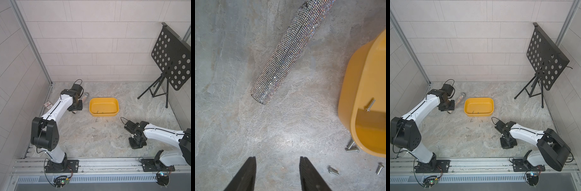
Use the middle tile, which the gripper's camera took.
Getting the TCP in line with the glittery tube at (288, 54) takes 0.6 in to the right and 2.9 in up.
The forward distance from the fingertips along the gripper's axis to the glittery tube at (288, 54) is 4.2 in.
